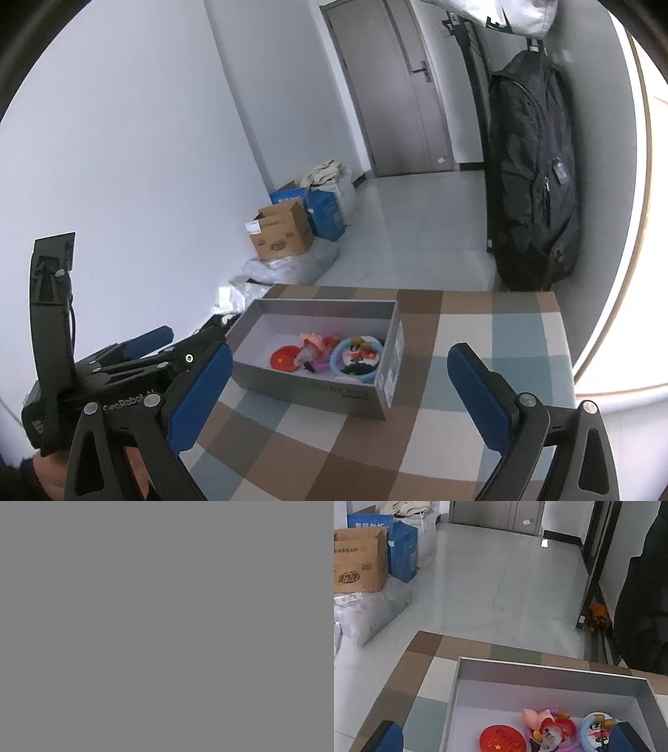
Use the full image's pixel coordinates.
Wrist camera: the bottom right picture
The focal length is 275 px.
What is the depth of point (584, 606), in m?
1.10
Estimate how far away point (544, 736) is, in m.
0.22
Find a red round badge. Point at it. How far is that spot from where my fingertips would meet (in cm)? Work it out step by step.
Where the fingertips would meet: at (503, 724), depth: about 13.1 cm
Red round badge: at (503, 743), depth: about 22.7 cm
Forward = object depth - fingertip depth = 22.7 - 13.1 = 9.6 cm
Right of the fingertips: about 0.0 cm
Down from the fingertips: about 4.3 cm
Distance = sqrt(forward^2 + right^2 + down^2) = sqrt(9.6^2 + 0.0^2 + 4.3^2) = 10.5 cm
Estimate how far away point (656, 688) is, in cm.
32.2
